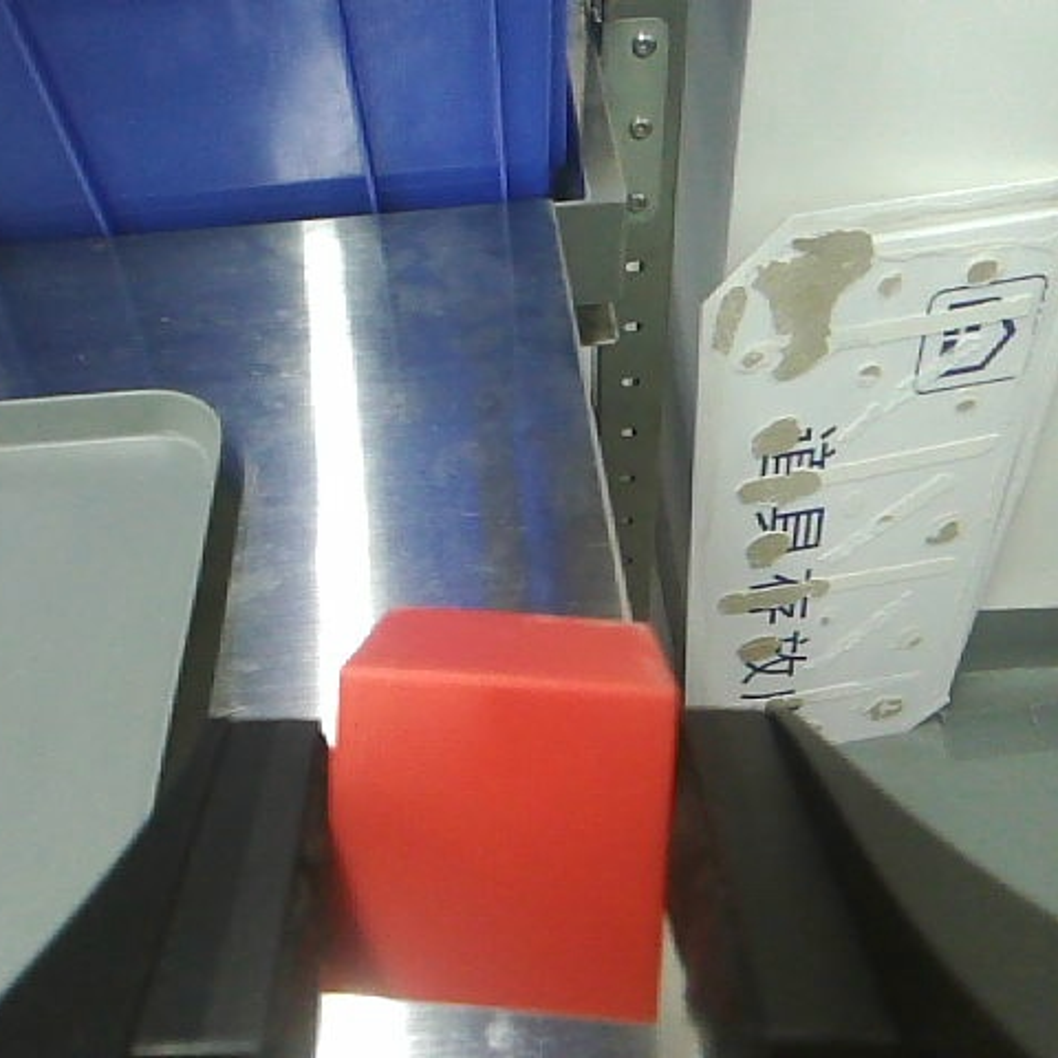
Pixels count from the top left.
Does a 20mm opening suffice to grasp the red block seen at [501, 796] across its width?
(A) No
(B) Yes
(A)
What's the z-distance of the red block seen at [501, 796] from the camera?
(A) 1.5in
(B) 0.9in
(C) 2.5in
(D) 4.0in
(D)
